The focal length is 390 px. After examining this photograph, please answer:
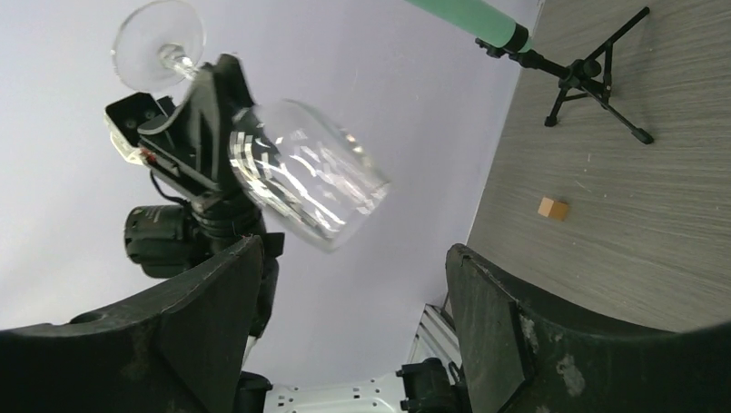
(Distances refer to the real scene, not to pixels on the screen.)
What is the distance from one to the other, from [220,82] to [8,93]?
0.68 m

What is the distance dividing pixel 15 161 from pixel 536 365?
887 millimetres

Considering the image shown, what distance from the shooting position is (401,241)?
84.6 cm

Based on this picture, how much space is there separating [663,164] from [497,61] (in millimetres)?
475

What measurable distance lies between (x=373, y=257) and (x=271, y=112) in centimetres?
64.4

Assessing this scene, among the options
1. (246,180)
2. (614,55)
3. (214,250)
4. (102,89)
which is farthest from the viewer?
(102,89)

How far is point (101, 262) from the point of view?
0.73m

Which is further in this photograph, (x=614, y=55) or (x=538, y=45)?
(x=538, y=45)

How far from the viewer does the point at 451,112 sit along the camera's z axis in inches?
32.32

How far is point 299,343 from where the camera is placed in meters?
0.84

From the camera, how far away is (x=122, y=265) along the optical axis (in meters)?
0.74

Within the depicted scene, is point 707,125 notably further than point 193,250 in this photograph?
Yes

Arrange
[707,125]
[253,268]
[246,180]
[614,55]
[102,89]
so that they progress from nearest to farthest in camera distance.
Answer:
[253,268] → [246,180] → [707,125] → [614,55] → [102,89]

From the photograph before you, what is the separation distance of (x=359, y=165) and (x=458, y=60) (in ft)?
2.24

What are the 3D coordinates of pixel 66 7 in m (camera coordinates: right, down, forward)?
(-0.508, -0.338, 0.650)

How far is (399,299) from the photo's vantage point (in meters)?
0.87

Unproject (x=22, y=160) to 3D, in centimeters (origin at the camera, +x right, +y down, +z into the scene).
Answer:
(-60.4, -8.1, 67.4)

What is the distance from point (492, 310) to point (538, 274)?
530mm

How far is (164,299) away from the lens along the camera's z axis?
8.6 centimetres

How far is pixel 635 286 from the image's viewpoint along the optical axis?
1.389 ft

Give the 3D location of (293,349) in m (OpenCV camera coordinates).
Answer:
(-0.154, 0.305, 0.837)

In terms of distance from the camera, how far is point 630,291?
0.43 metres

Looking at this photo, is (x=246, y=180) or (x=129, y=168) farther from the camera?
(x=129, y=168)
